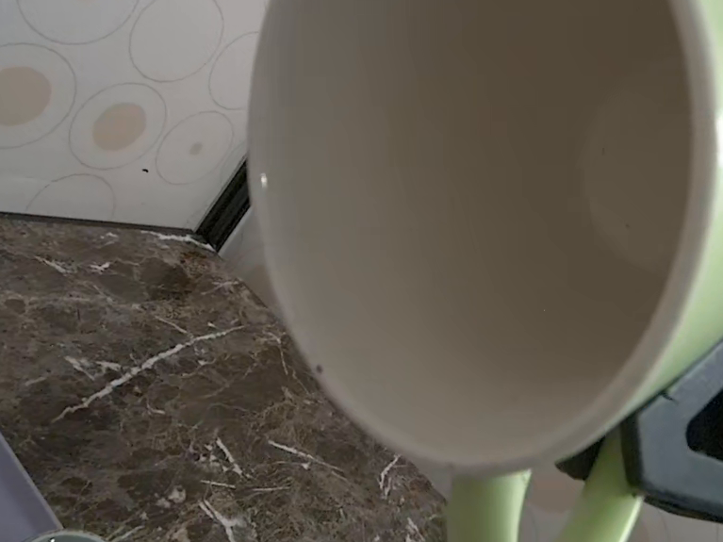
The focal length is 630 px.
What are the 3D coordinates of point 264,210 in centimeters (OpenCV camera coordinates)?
(-1.4, -0.9, 10.7)

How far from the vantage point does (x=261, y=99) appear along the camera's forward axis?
10.4cm

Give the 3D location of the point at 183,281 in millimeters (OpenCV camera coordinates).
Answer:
(-188, 10, 770)

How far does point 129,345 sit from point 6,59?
0.251 meters

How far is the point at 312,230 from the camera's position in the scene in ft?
0.357

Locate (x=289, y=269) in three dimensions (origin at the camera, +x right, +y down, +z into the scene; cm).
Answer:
(-1.0, 0.0, 10.8)

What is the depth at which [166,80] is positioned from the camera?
0.741 meters

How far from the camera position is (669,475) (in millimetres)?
121

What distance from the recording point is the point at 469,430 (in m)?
0.091

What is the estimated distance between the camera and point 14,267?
61.9 centimetres

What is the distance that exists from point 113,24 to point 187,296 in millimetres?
266

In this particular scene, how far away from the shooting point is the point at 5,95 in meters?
0.638

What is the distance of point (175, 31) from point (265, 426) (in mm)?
388

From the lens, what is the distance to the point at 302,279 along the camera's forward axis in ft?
0.353

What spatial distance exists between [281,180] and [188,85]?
0.704m

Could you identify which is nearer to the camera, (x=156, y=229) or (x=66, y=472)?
(x=66, y=472)

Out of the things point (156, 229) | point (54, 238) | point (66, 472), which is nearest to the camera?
point (66, 472)

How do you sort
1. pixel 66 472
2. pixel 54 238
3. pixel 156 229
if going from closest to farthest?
pixel 66 472
pixel 54 238
pixel 156 229

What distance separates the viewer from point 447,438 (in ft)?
0.298

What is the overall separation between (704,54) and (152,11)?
2.270 feet
